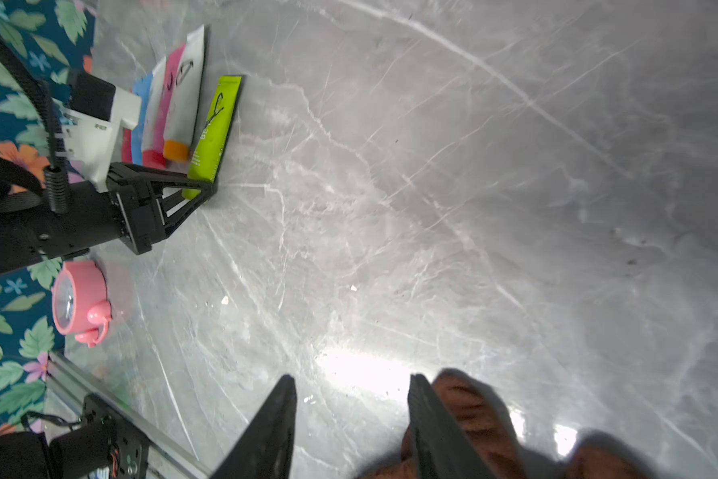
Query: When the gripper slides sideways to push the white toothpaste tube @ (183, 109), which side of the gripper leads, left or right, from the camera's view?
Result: Left
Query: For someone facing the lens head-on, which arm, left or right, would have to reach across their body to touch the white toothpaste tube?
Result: Left
